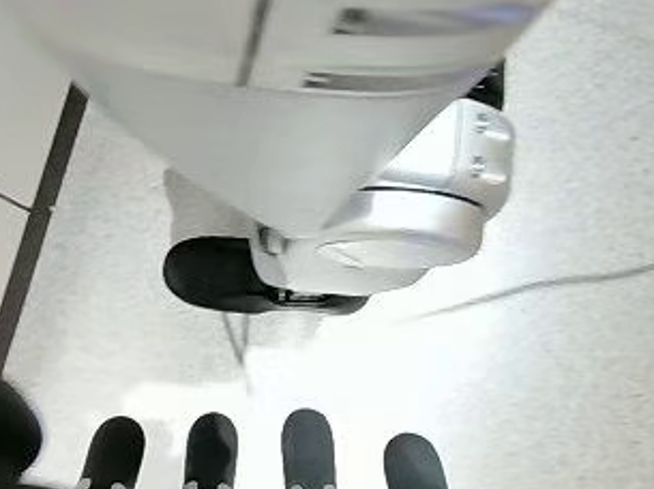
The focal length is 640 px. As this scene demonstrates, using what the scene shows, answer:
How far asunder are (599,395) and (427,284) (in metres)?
0.18

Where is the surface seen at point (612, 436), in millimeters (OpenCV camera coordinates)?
(249, 171, 584)

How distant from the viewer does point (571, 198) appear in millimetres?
615

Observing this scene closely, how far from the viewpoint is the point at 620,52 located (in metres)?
0.64

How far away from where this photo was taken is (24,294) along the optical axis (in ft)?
1.68

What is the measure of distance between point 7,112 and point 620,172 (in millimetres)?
512

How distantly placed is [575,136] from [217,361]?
1.225 ft

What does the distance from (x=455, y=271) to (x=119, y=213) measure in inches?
11.76

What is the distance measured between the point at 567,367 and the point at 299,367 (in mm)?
235

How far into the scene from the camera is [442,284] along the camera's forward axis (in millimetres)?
584

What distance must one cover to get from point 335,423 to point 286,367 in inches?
2.58

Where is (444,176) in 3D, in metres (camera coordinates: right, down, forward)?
(0.045, -0.025, 0.267)

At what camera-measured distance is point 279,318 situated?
55.3 centimetres

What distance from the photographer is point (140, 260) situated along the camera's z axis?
53.3 centimetres

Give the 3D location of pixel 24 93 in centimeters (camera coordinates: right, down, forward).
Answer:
(-20.4, -10.3, 42.6)

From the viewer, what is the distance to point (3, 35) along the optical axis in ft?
1.25

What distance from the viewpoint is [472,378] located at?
0.57 m

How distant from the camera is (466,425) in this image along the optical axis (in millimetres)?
564
